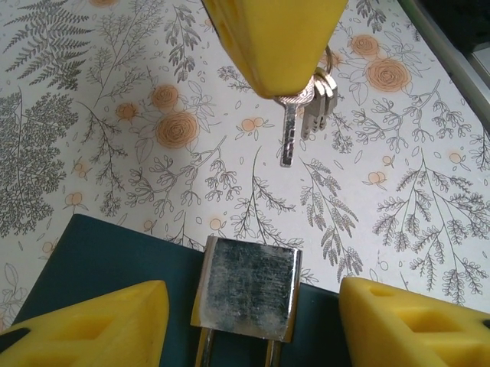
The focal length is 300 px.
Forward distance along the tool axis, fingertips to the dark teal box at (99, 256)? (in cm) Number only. 1.4
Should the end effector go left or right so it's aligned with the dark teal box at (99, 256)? left
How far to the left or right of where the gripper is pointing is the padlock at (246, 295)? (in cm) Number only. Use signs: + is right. -0.2
